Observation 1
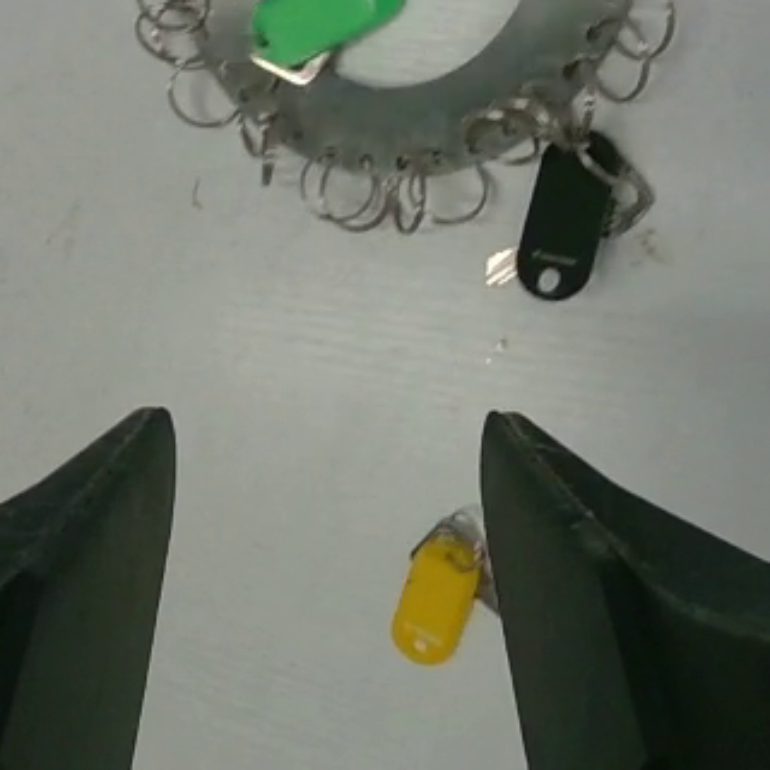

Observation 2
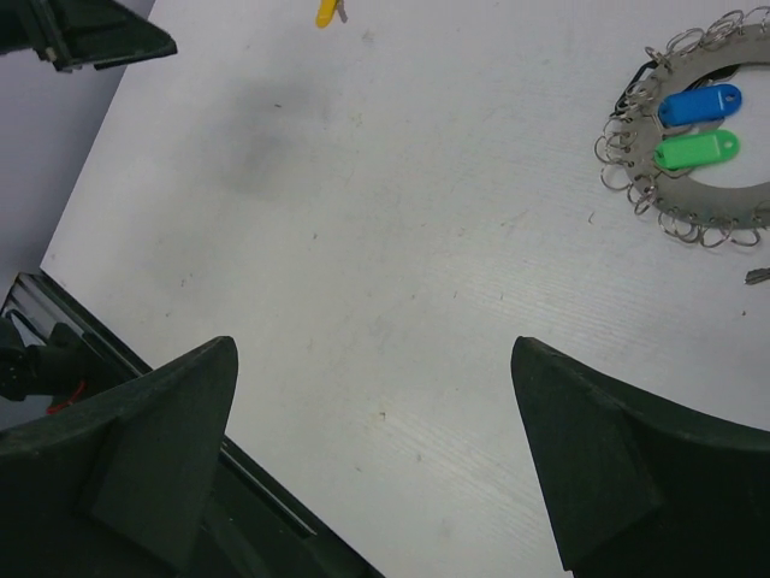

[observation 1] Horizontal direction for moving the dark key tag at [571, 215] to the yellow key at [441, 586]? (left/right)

Left.

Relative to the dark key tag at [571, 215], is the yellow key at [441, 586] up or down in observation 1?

Down.

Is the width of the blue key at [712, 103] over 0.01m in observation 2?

Yes.

